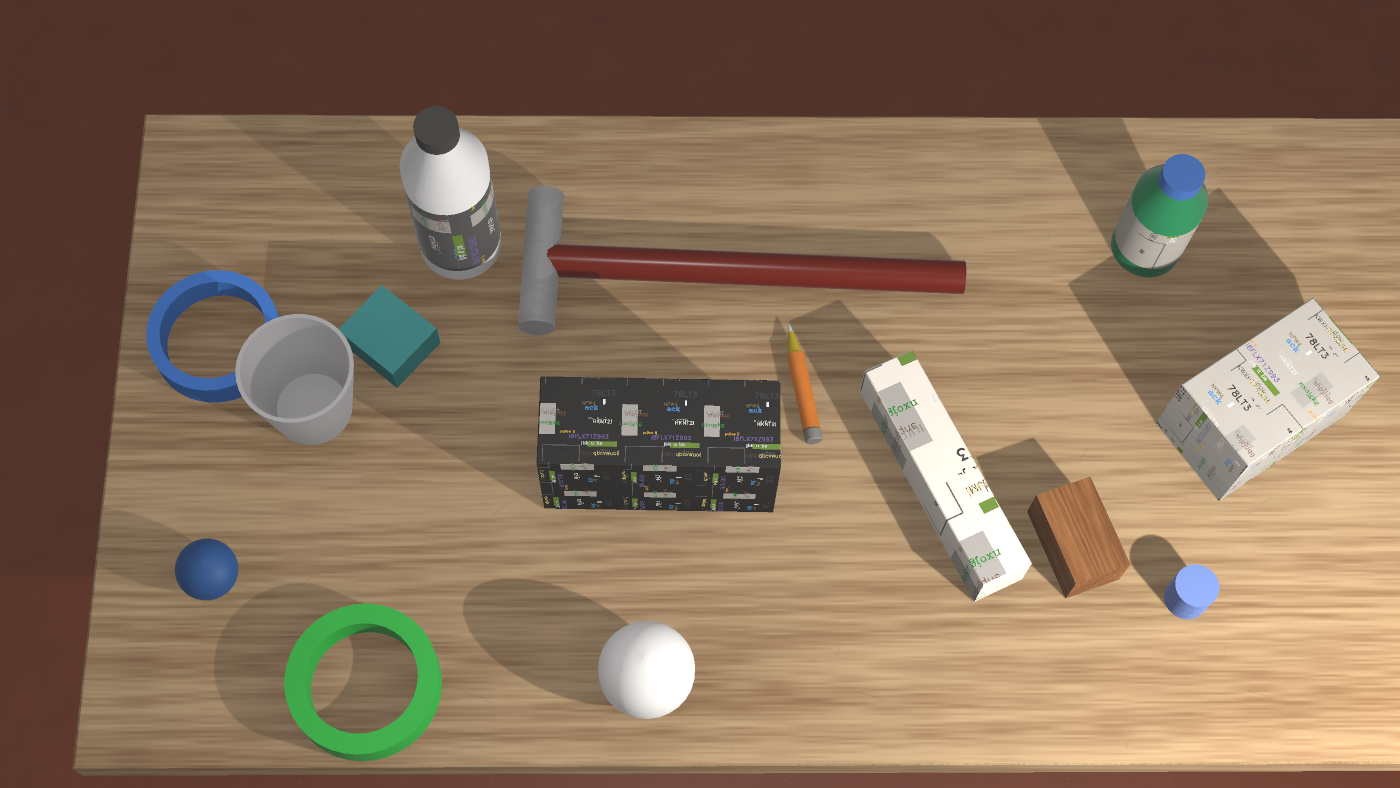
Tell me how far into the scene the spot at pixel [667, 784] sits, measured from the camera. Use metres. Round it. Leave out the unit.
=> 1.9
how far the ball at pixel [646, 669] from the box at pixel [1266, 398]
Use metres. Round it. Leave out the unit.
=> 0.5
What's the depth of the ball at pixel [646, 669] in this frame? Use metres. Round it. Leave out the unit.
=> 1.3
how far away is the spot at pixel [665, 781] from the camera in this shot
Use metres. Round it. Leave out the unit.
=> 1.9
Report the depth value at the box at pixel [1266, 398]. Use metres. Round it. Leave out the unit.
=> 1.4
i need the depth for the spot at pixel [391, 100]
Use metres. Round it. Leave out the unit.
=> 2.2
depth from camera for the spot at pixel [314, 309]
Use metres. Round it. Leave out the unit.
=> 1.4
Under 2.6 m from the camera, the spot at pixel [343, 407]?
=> Yes.
